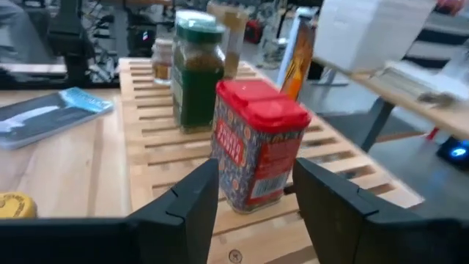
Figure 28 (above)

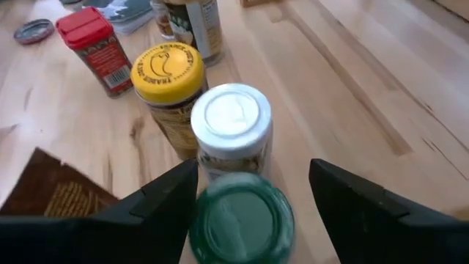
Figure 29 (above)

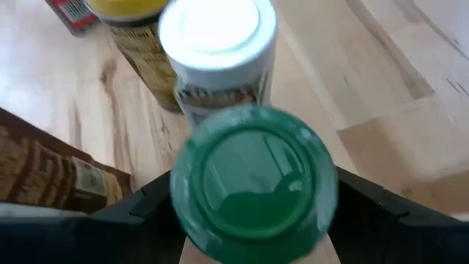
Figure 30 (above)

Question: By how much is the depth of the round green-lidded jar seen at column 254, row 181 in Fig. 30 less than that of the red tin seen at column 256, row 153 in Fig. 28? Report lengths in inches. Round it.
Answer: 3 in

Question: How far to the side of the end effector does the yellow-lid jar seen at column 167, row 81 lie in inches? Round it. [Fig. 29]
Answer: 2 in to the left

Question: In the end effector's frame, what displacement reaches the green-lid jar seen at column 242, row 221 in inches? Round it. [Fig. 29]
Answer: 0 in to the left, 0 in down, 1 in back

